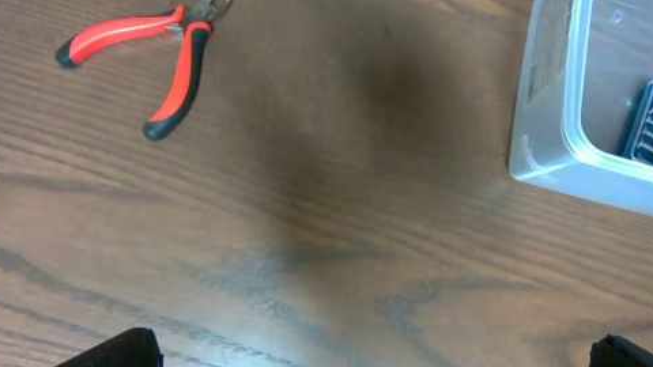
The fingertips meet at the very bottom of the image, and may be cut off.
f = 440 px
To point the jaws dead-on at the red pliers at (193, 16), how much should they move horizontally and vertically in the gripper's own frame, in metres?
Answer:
0.12 m to the left / 0.05 m up
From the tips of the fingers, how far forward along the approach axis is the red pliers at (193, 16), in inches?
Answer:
9 in
